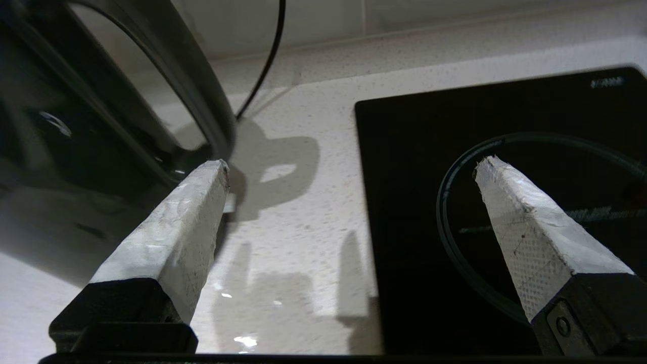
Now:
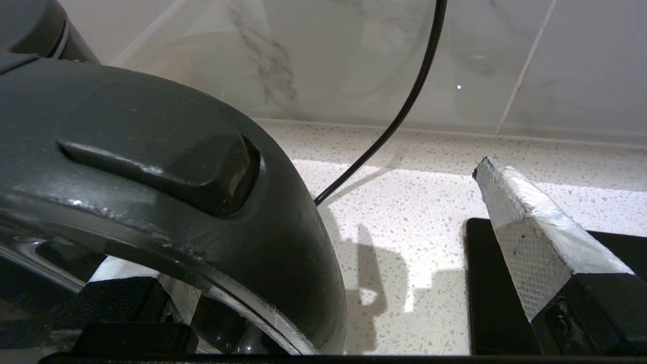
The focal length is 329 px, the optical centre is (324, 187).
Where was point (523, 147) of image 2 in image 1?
[388, 42]
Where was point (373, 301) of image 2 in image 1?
[290, 172]
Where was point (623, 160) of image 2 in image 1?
[460, 36]
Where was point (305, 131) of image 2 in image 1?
[219, 69]
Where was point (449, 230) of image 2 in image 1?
[343, 115]
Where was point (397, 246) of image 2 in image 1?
[304, 134]
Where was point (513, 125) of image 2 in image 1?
[373, 24]
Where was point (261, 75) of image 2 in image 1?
hidden
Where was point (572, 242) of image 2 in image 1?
on the gripper
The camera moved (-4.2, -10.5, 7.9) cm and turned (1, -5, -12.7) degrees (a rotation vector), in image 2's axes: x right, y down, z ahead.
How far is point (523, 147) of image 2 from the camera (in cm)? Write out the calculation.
Match in image 1: (388, 42)
Lens distortion: small
Corrected for the turn = (388, 42) rotated by (-1, 5, 12.7) degrees = (448, 66)
Shift in y = 66 - 147 = -81 px
Pixels from centre = 66 - 187 = -121 px
Depth = (focal length * move down - pixels from centre * move ahead) / shift = (329 * (-10.5) - (-121) * 7.9) / (-81) = (-3454.5 - (-955.9)) / (-81) = -2498.6 / (-81) = 30.8 cm
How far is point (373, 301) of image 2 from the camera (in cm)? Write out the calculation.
Match in image 1: (290, 172)
Lens distortion: small
Corrected for the turn = (290, 172) rotated by (-1, 5, 12.7) degrees = (322, 174)
Shift in y = 174 - 301 = -127 px
Pixels from centre = 174 - 187 = -13 px
Depth = (focal length * move down - pixels from centre * move ahead) / shift = (329 * (-10.5) - (-13) * 7.9) / (-127) = (-3454.5 - (-102.7)) / (-127) = -3351.8 / (-127) = 26.4 cm
